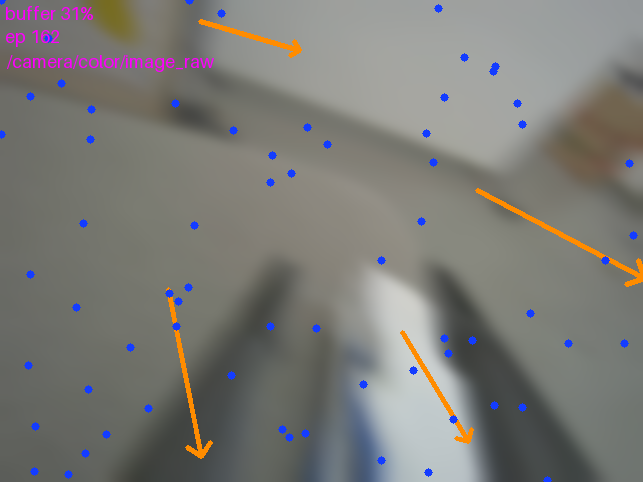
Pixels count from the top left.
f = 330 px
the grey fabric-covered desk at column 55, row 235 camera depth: 8 inches
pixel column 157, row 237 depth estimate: 9 inches
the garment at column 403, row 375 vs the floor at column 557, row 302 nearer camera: The garment
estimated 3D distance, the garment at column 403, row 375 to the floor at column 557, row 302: 52 inches
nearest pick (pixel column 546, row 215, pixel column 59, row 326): Pixel column 59, row 326
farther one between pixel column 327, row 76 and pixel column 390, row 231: Pixel column 327, row 76
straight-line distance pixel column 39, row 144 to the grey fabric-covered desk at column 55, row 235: 3 inches
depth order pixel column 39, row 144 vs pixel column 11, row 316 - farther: Pixel column 39, row 144
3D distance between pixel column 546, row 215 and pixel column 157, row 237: 72 inches
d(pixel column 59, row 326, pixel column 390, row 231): 11 inches
